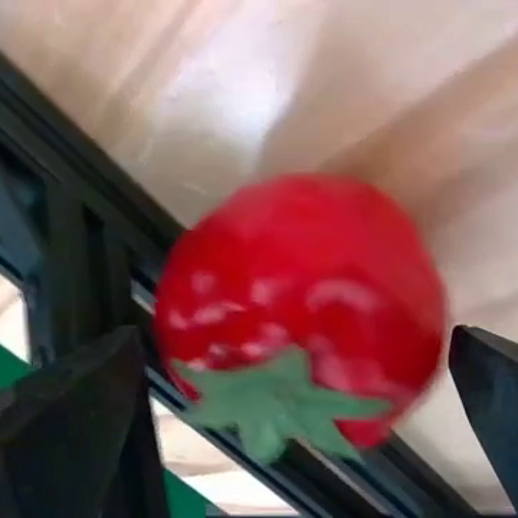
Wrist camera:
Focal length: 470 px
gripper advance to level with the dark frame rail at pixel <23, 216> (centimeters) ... 3.2
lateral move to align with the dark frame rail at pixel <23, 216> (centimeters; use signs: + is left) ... 7.6
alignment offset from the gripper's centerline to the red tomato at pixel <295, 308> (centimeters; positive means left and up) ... [0.3, 1.7]
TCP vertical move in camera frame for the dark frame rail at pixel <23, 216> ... up
